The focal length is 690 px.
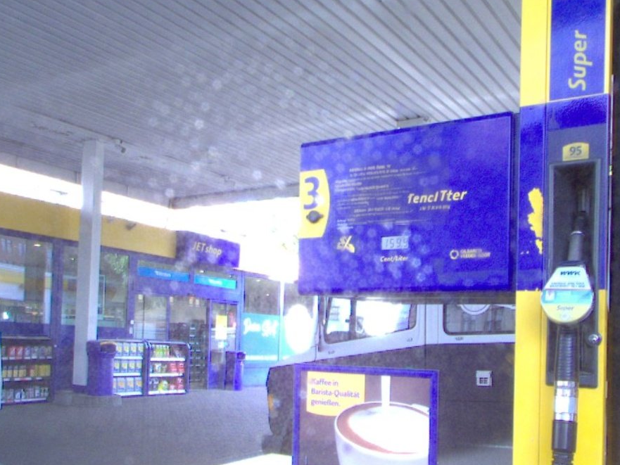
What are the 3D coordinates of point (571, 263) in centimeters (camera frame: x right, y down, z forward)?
(51, 6, 133)

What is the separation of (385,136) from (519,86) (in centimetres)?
29

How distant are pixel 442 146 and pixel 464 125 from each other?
0.21ft

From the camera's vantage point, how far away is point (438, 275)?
1.27 metres

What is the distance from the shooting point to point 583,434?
4.84m

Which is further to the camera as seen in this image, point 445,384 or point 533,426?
point 445,384

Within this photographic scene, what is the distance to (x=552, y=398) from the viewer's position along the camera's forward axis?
493 cm

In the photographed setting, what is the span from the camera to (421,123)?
4.61 ft

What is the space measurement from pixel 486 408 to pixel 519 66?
4460 millimetres

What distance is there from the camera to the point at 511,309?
3.94ft

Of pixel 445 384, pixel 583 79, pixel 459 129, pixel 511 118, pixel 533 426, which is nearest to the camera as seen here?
pixel 583 79

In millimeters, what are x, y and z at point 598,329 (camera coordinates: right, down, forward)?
(529, 171, 1245)

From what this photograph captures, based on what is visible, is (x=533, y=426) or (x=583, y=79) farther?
(x=533, y=426)

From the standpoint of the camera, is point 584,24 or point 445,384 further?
point 445,384

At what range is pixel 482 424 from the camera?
5.22m

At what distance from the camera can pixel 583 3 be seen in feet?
3.99

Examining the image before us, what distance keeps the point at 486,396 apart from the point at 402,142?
406cm

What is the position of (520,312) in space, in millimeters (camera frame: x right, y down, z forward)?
(417, 152, 1335)

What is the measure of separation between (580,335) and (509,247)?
12.3 inches

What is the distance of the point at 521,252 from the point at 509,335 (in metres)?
0.25

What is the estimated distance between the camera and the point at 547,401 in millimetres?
5006

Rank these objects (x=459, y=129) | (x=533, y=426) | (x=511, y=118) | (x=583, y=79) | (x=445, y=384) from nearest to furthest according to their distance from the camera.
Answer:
(x=583, y=79) < (x=459, y=129) < (x=511, y=118) < (x=533, y=426) < (x=445, y=384)

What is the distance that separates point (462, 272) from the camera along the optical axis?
4.10 ft
